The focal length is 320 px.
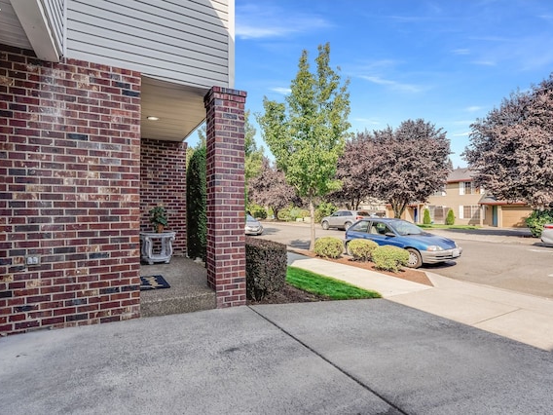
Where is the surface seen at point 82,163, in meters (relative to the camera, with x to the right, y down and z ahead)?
(-2.23, -0.51, 3.57)

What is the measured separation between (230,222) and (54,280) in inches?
84.0

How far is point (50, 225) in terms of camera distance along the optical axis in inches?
133

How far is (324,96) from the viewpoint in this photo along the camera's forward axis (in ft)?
35.3

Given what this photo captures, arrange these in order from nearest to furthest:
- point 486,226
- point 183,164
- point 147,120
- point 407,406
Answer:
point 407,406
point 147,120
point 183,164
point 486,226

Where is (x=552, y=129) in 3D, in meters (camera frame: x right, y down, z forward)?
(13.50, -3.84, 15.93)

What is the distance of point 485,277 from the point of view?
8265mm

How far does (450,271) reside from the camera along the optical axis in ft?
29.3

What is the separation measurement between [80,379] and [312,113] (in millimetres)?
9845

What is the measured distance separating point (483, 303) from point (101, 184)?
233 inches

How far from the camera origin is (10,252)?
3211 mm

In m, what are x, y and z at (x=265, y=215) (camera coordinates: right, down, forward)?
(-1.48, 1.07, 40.60)

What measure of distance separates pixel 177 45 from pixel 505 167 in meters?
18.8

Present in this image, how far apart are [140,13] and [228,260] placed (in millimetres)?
3411

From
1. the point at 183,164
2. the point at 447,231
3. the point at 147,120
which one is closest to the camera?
the point at 147,120

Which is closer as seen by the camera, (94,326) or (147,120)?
(94,326)

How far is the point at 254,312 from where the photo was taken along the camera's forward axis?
429cm

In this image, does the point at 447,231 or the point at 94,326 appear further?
the point at 447,231

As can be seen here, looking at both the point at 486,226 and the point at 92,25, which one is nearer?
the point at 92,25

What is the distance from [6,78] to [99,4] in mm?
1385

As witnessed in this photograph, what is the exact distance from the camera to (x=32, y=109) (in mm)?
3340

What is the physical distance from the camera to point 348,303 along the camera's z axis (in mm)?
5018

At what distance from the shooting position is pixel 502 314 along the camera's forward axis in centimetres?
467
